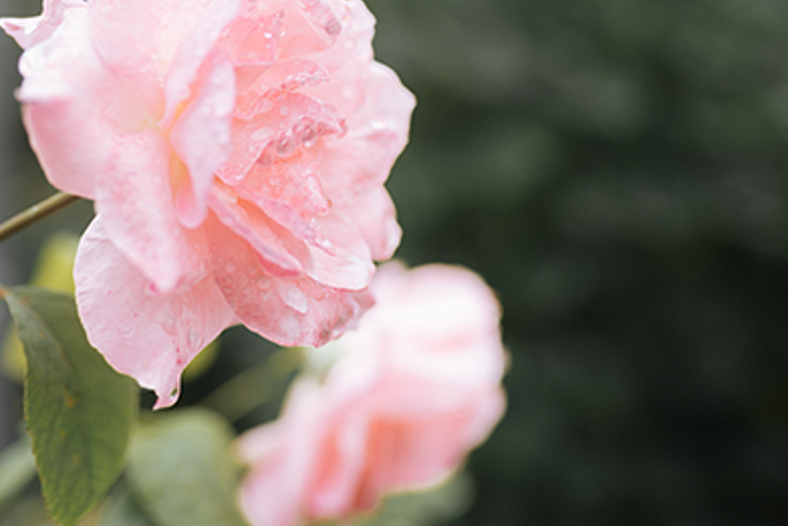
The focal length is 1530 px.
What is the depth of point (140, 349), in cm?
26.6
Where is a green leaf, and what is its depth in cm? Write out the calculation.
Location: (71, 406)
Endpoints: (47, 291), (91, 506)
Size in the image = sqrt((91 - 47)^2 + (506 - 291)^2) = 219 px
Real size: about 4.6 cm
Distance from the camera = focal length * real size / size in the image = 1530 * 4.6 / 219 = 32.1 cm
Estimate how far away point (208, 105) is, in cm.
26.6
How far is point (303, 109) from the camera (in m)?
0.297
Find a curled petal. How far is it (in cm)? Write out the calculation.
Location: (144, 317)
Endpoints: (75, 254), (192, 357)
Size in the image = sqrt((192 - 75)^2 + (357 - 254)^2) = 156 px
Real size: about 2.7 cm
Distance from the camera = focal length * real size / size in the image = 1530 * 2.7 / 156 = 26.5 cm
